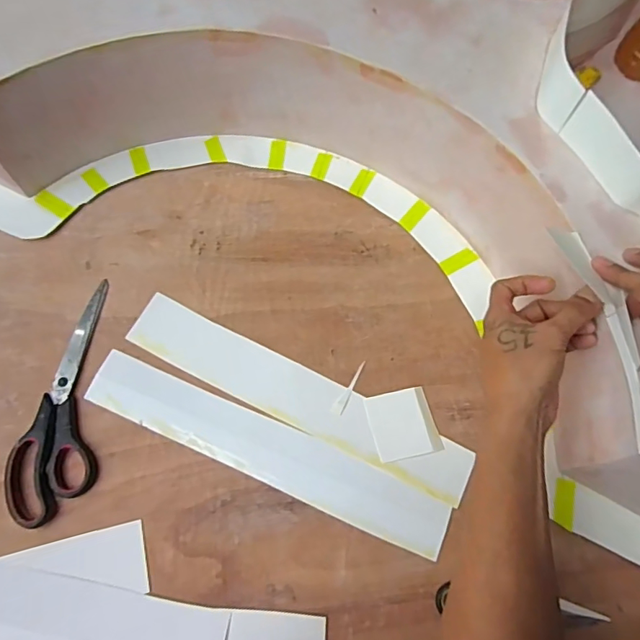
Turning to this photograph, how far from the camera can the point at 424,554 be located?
1.437 feet

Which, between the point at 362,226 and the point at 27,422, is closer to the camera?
the point at 27,422

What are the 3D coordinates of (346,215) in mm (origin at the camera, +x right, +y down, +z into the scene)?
(30, -119, 560)

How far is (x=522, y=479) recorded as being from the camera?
1.102 ft

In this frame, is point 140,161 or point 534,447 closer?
point 534,447

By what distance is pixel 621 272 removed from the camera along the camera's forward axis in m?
0.38

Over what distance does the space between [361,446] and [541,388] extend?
0.18 m

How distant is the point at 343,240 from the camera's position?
55.0cm

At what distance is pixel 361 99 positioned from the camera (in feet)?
1.64

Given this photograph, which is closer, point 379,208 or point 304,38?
point 304,38

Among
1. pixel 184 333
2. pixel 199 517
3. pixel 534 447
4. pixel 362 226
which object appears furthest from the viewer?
pixel 362 226

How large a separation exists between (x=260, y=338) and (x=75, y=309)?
0.19 m

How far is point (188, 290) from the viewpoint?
52.2 cm

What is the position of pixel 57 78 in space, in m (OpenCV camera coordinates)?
(-0.249, -0.228, 0.463)

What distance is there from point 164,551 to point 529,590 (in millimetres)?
300

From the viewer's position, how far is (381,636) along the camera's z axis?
0.42 metres

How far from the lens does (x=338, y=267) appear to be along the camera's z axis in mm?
539

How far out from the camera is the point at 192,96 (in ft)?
1.75

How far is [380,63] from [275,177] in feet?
0.57

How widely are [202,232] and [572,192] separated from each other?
1.217 ft

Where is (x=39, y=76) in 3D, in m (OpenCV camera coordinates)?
(-0.259, -0.225, 0.451)

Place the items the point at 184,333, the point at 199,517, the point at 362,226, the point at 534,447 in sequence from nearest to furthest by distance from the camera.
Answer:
the point at 534,447 < the point at 199,517 < the point at 184,333 < the point at 362,226

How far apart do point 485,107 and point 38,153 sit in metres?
0.45
